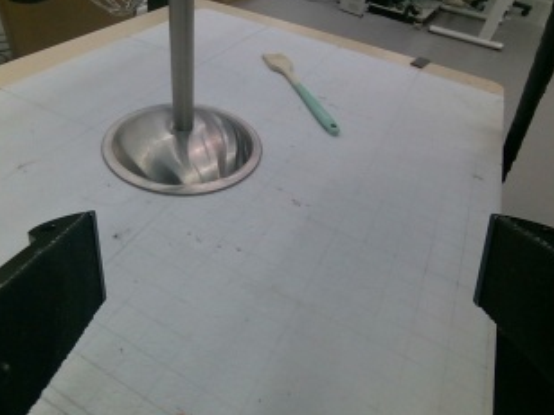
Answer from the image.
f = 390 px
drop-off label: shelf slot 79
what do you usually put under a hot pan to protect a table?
a trivet or heat mat
Calculate the distance from point (110, 63) to the teal-handled spatula at (301, 90). Reply in plain English.
23.9 centimetres or so.
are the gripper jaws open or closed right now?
They're open, with a wide gap between them.
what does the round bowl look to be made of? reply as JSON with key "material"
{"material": "metal, probably stainless steel"}
Check if point (297, 372) is closer to camera than point (110, 63).
Yes.
How far into the scene is point (180, 212), counting from the camera? Reply in plain English.
I'd say 30.2 centimetres.
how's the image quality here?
a bit soft and grainy
How far away does the teal-handled spatula at (301, 90) sit from the point where this was shot? Reply in plain English.
The camera is 47.7 centimetres from the teal-handled spatula at (301, 90).
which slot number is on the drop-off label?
slot 79
